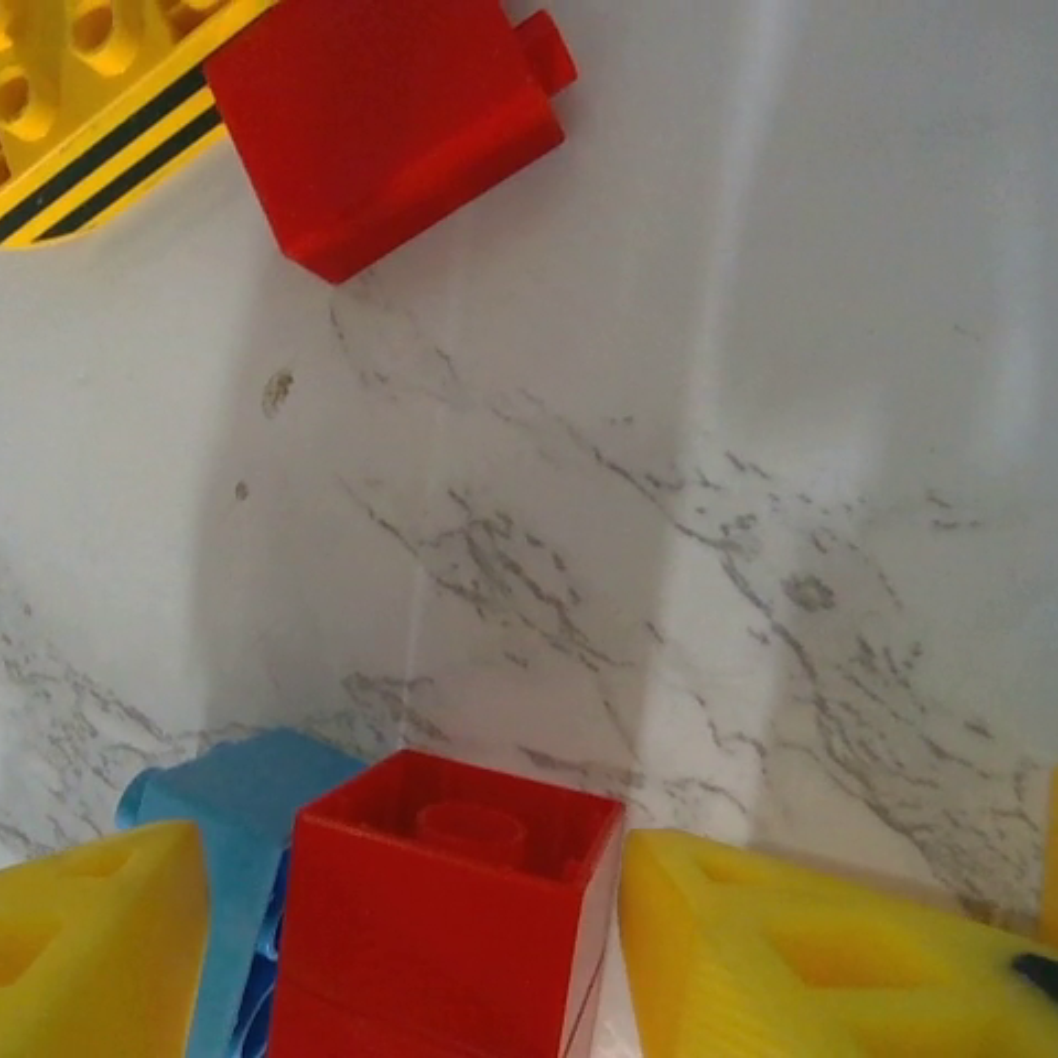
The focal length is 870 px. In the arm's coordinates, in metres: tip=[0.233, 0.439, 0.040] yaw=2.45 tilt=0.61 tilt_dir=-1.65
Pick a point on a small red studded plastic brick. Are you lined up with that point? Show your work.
Small red studded plastic brick: at (457, 926)
Where the gripper would land, going straight down: (415, 870)
Error right in the picture ≈ 0.006 m
Error up in the picture ≈ -0.003 m
Picture right, in the arm's axes = (cos(yaw), sin(yaw)) = (cos(2.45), sin(2.45)) = (-0.770, 0.638)
Picture up, in the arm's axes = (-sin(yaw), cos(yaw)) = (-0.638, -0.770)
Move = error right × picture right + error up × picture up = 0.006 × (-0.770, 0.638) + (-0.003) × (-0.638, -0.770) = (-0.003, 0.006) m
New position = tip + move = (0.233, 0.439) + (-0.003, 0.006) = (0.230, 0.445) m
Length of the move = √((-0.003)² + 0.006²) = 0.007 m
Lined up (within 0.02 m)? 0.007 < 0.02, so yes
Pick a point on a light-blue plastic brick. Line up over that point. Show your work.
Light-blue plastic brick: at (225, 807)
Where the gripper would land, going straight down: (415, 870)
Error right in the picture ≈ -0.023 m
Error up in the picture ≈ 0.006 m
Picture right, in the arm's axes = (cos(yaw), sin(yaw)) = (cos(2.45), sin(2.45)) = (-0.770, 0.638)
Picture up, in the arm's axes = (-sin(yaw), cos(yaw)) = (-0.638, -0.770)
Move = error right × picture right + error up × picture up = -0.023 × (-0.770, 0.638) + 0.006 × (-0.638, -0.770) = (0.014, -0.019) m
New position = tip + move = (0.233, 0.439) + (0.014, -0.019) = (0.247, 0.420) m
Length of the move = √(0.014² + (-0.019)²) = 0.024 m
Lined up before moving (within 0.02 m)? 0.024 ≥ 0.02, so no
